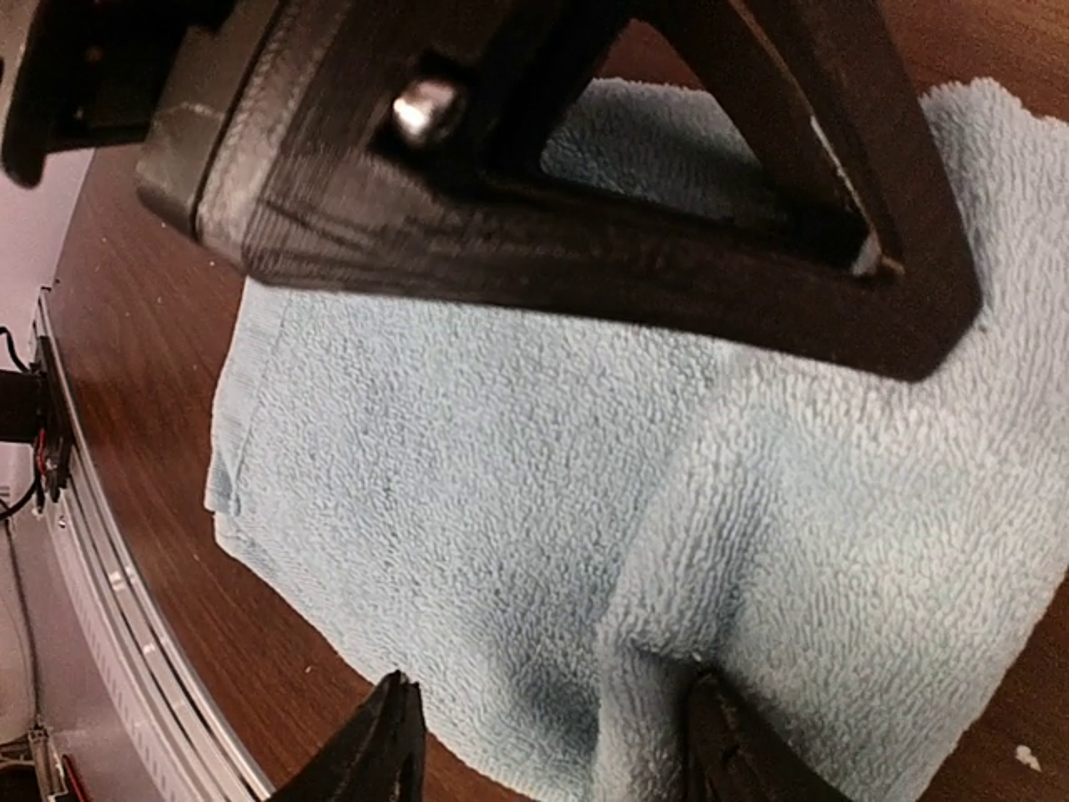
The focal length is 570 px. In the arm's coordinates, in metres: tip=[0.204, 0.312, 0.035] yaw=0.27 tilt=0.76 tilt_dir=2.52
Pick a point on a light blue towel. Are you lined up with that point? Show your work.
Light blue towel: pixel (540, 513)
Going straight down, the gripper lands at: (585, 680)
Gap right in the image ≈ -0.009 m
Gap up in the image ≈ 0.035 m
Image right, in the arm's axes = (cos(yaw), sin(yaw)) = (cos(0.27), sin(0.27)) = (0.964, 0.267)
Image up, in the arm's axes = (-sin(yaw), cos(yaw)) = (-0.267, 0.964)
Move = gap right * image right + gap up * image up = -0.009 * (0.964, 0.267) + 0.035 * (-0.267, 0.964) = (-0.018, 0.031) m
New position = tip + move = (0.204, 0.312) + (-0.018, 0.031) = (0.186, 0.343) m
Length of the move = sqrt((-0.018)^2 + 0.031^2) = 0.036 m
Lined up (within 0.02 m)? 0.036 >= 0.02, so no
